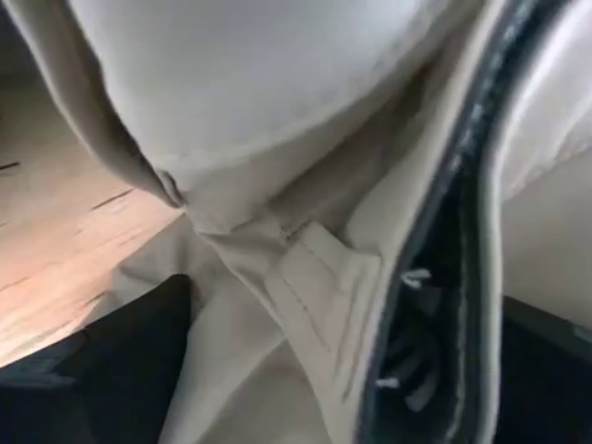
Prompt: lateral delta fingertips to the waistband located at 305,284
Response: 0.3 cm to the left

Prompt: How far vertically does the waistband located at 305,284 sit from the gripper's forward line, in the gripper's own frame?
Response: 1.4 cm up

